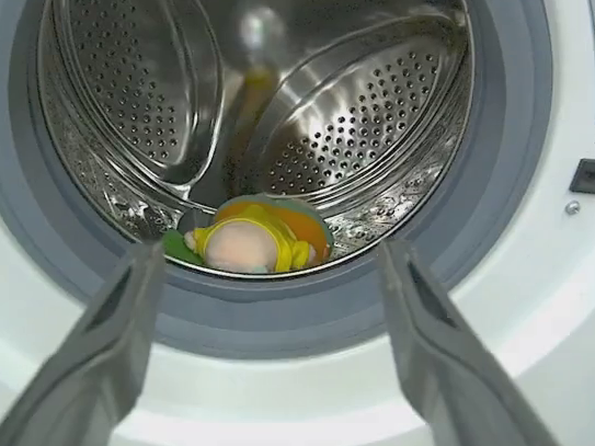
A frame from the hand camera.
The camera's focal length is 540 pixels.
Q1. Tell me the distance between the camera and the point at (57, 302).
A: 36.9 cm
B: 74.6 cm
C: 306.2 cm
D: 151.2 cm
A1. A: 36.9 cm

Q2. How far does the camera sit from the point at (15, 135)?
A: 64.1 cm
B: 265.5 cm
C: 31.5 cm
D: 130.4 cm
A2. C: 31.5 cm

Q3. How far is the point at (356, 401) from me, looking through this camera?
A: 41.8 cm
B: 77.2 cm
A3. A: 41.8 cm

